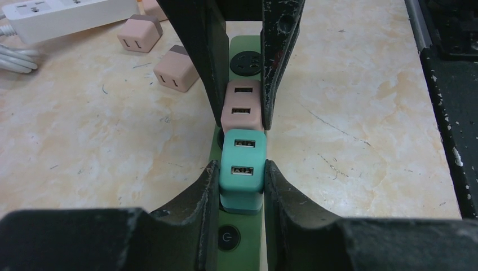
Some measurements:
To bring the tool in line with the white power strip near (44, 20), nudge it left.
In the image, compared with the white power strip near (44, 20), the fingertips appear lower.
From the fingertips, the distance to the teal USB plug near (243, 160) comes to 1.2 cm.
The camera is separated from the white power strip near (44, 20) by 30.2 cm.
